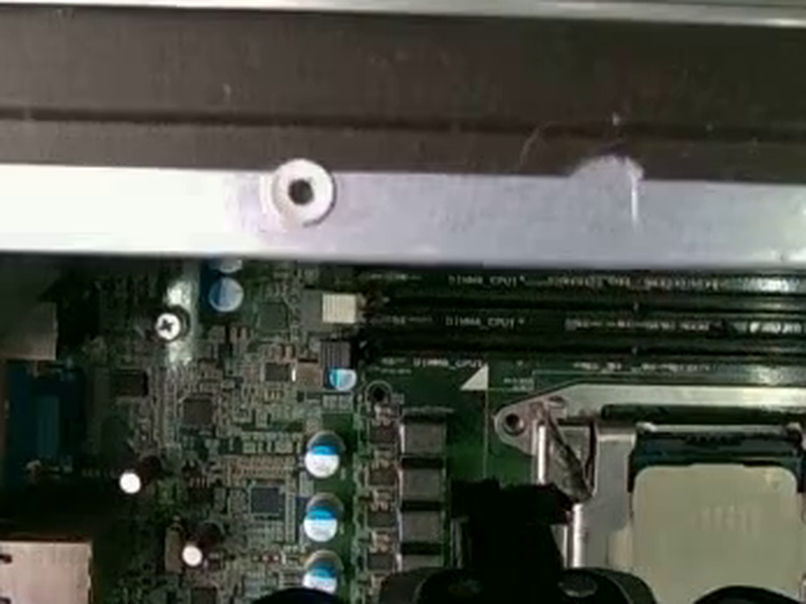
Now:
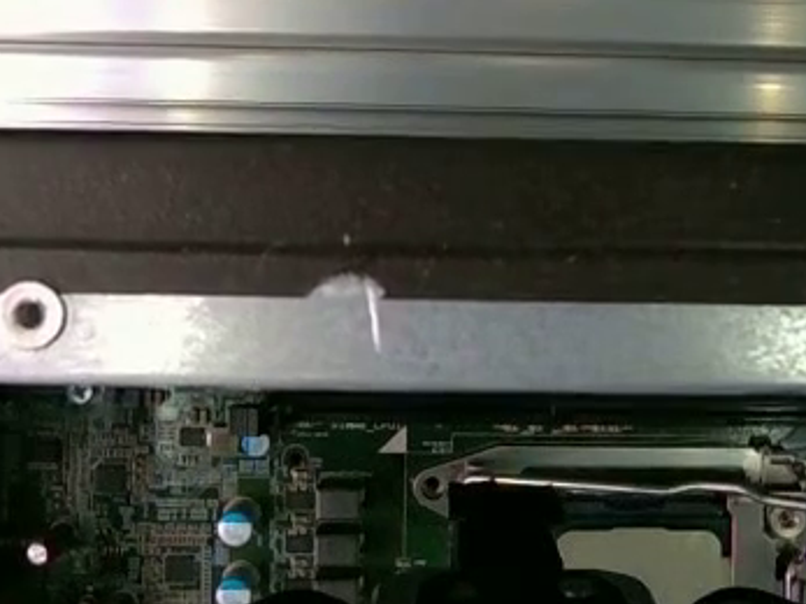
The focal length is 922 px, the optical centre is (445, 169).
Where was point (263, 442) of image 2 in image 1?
[351, 376]
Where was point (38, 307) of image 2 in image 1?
[309, 185]
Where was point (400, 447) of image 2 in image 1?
[482, 384]
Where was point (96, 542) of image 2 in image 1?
[183, 473]
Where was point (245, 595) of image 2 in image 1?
[330, 526]
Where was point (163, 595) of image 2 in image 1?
[249, 525]
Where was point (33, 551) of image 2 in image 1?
[126, 480]
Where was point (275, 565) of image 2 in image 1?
[358, 498]
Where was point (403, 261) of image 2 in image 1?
[662, 143]
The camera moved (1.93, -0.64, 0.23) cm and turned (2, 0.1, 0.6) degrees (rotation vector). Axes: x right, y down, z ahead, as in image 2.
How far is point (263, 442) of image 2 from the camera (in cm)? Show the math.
In image 1: (351, 376)
Lens distortion: small
Without the rotation = (351, 376) rotated by (-2, -0.1, -0.6) degrees = (351, 411)
Shift in x = 351 - 263 = 88 px
Pixels from centre = 351 - 445 = -94 px
Depth = (focal length · move right - pixels from centre · move ahead) / shift = (922 · 1.93 - (-94) · 0.23) / 88 = (1779.46 - (-21.62)) / 88 = 1801.08 / 88 = 20.5 cm
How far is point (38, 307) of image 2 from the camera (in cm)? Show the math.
In image 1: (309, 185)
Lens distortion: small
Without the rotation = (309, 185) rotated by (-2, -0.1, -0.6) degrees = (308, 219)
Shift in x = 308 - 38 = 270 px
Pixels from centre = 308 - 445 = -137 px
Depth = (focal length · move right - pixels from centre · move ahead) / shift = (922 · 1.93 - (-137) · 0.23) / 270 = (1779.46 - (-31.51)) / 270 = 1810.97 / 270 = 6.7 cm
